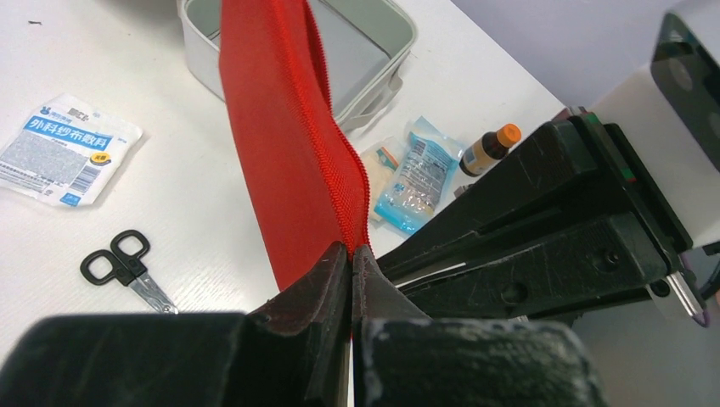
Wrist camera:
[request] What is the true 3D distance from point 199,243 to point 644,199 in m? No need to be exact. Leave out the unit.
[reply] 0.40
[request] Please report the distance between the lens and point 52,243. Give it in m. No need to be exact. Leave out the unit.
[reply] 0.36
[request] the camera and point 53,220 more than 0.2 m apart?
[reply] yes
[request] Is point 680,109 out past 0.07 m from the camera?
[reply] yes
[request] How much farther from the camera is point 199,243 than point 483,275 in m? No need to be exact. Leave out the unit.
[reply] 0.26
